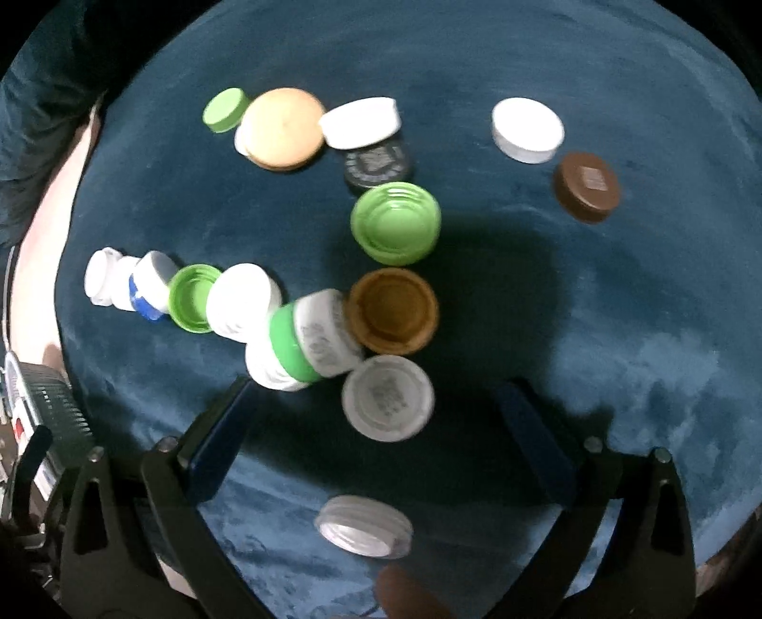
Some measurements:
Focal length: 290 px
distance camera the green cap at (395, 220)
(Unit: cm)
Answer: Approximately 10.1 cm.
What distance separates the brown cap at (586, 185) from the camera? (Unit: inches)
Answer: Approximately 3.4 in.
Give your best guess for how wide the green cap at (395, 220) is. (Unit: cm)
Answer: Approximately 3.1 cm.
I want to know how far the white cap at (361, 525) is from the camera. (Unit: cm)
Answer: Approximately 8.8 cm.
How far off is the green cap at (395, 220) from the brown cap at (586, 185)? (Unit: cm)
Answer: Approximately 7.9 cm.
